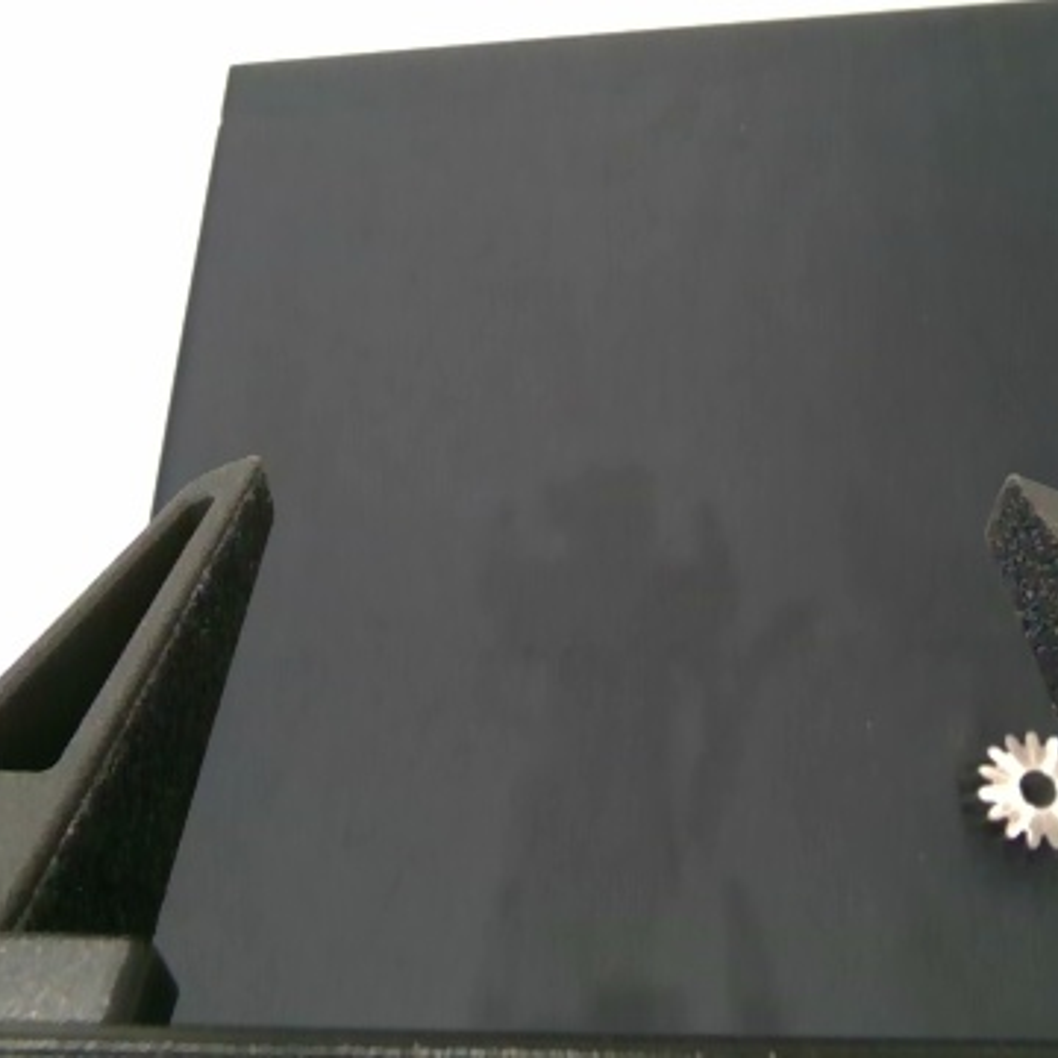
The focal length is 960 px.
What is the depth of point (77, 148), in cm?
67.8
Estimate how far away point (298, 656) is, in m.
0.507
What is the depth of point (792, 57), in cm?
64.7
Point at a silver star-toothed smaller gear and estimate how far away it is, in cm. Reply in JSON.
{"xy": [1038, 789], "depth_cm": 44.2}
